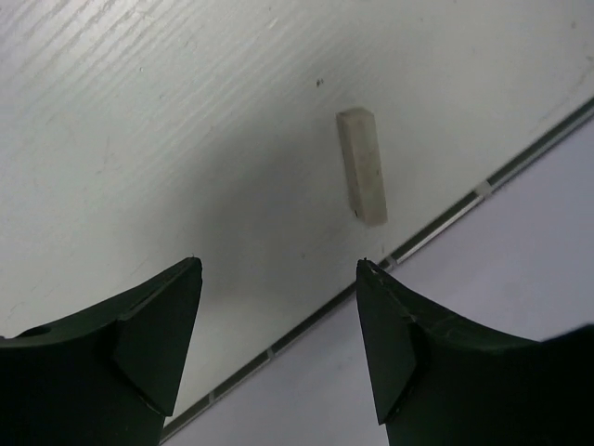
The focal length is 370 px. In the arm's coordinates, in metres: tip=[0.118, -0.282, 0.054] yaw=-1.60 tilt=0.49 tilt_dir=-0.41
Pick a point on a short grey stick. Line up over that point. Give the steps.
Short grey stick: at (362, 165)
Where the gripper would land: (263, 223)
Error right in the image: about 0.043 m
Error up in the image: about 0.034 m
Image right, in the arm's axes = (cos(yaw), sin(yaw)) = (cos(-1.60), sin(-1.60)) = (-0.029, -1.000)
Image up, in the arm's axes = (-sin(yaw), cos(yaw)) = (1.000, -0.029)
Move = error right * image right + error up * image up = 0.043 * (-0.029, -1.000) + 0.034 * (1.000, -0.029) = (0.033, -0.044) m
Goal = tip + move = (0.118, -0.282) + (0.033, -0.044) = (0.151, -0.326) m
Distance to move = sqrt(0.033^2 + (-0.044)^2) = 0.055 m
Lined up already (within 0.02 m)? 0.055 >= 0.02, so no
